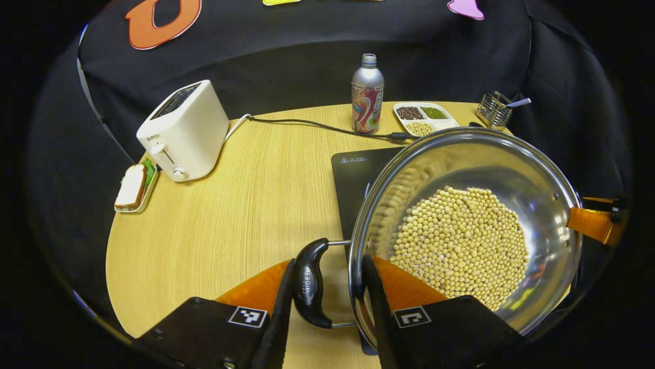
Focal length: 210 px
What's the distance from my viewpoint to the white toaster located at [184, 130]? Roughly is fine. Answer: Estimated at 29 cm.
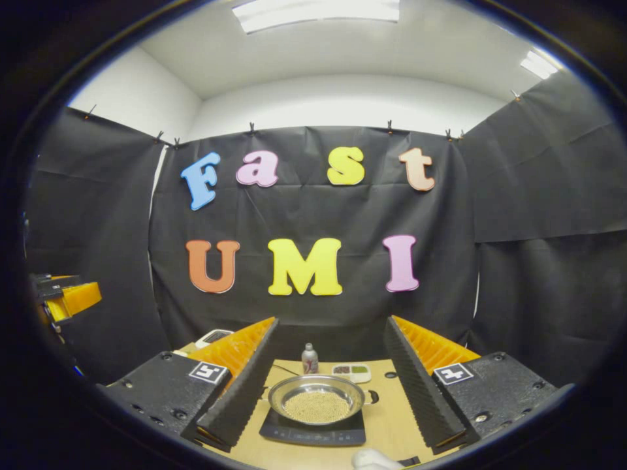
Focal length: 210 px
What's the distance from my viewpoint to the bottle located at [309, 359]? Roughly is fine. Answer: Estimated at 65 cm.
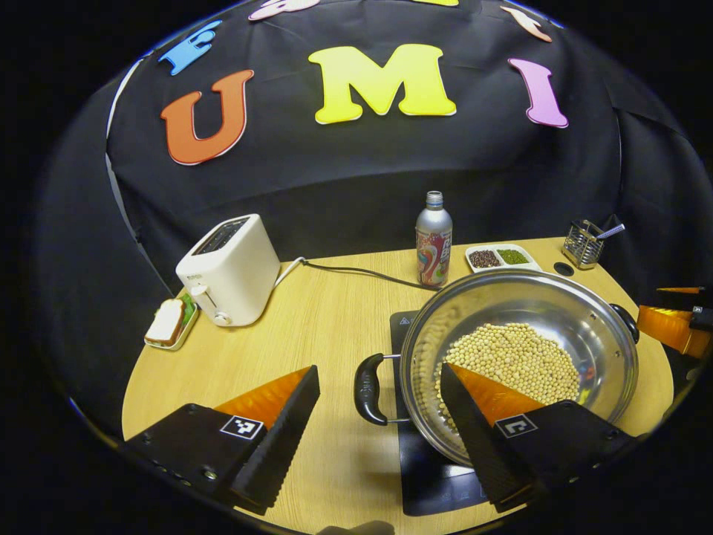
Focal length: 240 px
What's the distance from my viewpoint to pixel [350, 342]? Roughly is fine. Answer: Estimated at 35 cm.
